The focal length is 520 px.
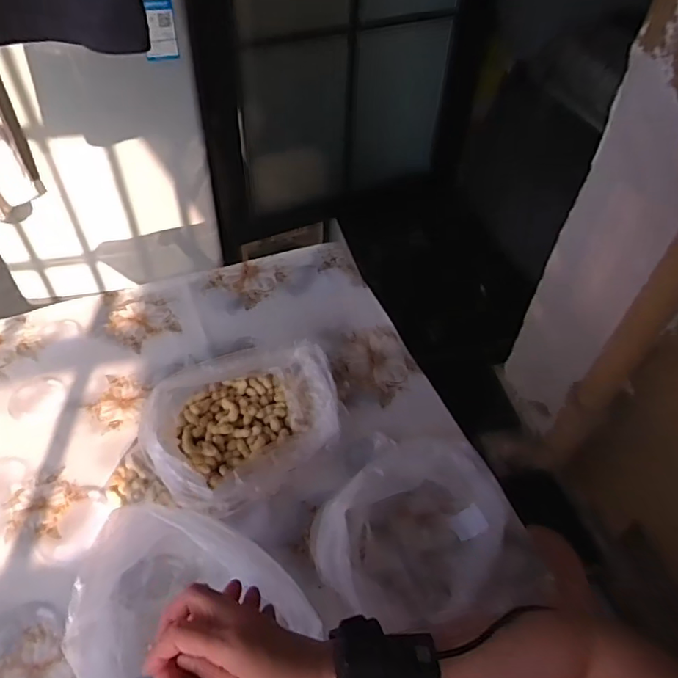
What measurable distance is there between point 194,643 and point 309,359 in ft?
1.102

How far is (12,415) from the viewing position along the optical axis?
666mm

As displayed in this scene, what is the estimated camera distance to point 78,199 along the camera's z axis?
122.5 centimetres

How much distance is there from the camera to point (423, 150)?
165.1 centimetres

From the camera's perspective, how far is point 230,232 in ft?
5.013

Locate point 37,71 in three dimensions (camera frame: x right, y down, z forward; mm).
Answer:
(-588, -522, 1018)

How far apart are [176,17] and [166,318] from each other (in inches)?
25.60

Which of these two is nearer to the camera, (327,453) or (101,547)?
(101,547)

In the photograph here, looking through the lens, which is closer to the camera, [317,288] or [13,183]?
[317,288]

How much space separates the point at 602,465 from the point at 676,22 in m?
0.655

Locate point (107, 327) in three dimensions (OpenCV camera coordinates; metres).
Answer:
(-0.344, -0.017, 0.775)

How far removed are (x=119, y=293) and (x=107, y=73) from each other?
0.542 metres

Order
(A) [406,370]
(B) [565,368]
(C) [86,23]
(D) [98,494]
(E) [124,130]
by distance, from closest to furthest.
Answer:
(C) [86,23] < (D) [98,494] < (A) [406,370] < (B) [565,368] < (E) [124,130]

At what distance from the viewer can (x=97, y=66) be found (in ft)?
3.414

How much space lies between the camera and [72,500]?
0.593 m

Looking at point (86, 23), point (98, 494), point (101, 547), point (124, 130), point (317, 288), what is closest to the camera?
point (86, 23)

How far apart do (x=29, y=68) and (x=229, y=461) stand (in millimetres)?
908

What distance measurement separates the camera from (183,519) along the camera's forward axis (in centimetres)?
51.3

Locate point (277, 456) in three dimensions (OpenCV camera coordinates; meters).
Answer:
(-0.069, 0.132, 0.590)

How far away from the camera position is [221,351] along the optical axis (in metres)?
0.761

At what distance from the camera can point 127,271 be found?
1.380 m

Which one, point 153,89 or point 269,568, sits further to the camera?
point 153,89

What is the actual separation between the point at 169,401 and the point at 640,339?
2.212 ft
